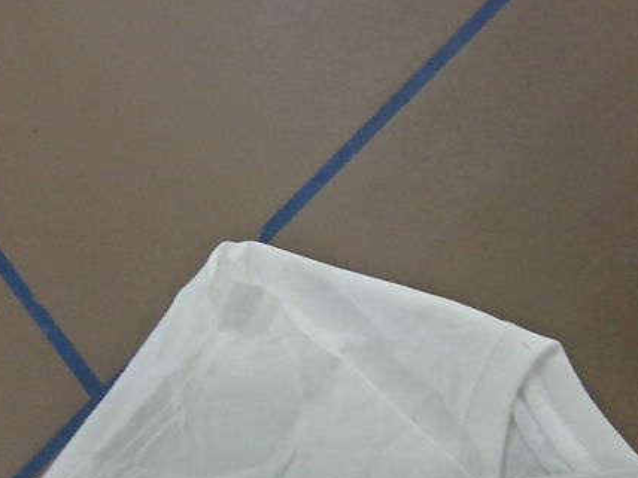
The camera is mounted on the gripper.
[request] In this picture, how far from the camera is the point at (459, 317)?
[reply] 0.357 m.
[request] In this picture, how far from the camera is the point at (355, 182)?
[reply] 0.405 m.
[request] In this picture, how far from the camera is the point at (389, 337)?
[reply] 0.365 m.
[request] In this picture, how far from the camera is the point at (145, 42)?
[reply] 0.491 m.
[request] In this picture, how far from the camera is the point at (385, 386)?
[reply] 0.358 m.
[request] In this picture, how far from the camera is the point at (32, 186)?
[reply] 0.480 m.
